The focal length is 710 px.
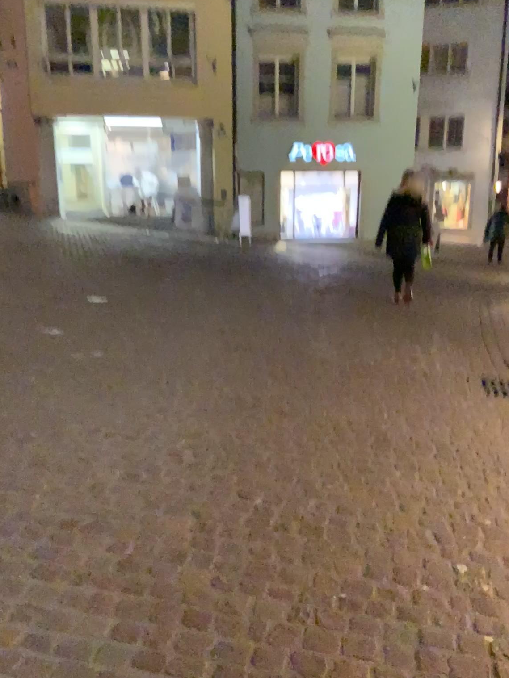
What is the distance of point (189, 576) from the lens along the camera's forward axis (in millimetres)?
2314

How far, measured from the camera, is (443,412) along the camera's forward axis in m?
4.15

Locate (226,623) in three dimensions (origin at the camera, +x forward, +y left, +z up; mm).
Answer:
(2079, 83, -837)

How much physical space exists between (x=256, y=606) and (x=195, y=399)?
205 centimetres

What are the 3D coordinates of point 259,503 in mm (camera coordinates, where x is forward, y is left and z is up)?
(2880, -21, -666)

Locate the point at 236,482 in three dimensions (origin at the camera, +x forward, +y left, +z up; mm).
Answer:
(3046, 79, -618)

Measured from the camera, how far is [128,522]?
2.64 metres

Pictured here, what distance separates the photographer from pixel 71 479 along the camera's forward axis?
2.97 meters

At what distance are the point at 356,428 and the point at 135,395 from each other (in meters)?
1.28

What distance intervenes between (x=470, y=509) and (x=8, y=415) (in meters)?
2.31

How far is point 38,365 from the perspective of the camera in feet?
15.1

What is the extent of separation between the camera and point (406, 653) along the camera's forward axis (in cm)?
198

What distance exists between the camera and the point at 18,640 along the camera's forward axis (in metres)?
1.94

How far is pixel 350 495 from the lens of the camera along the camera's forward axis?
3.00 meters

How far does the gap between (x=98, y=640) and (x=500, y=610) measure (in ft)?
4.03

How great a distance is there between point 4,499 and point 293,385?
217cm

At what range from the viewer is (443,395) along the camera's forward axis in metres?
4.46
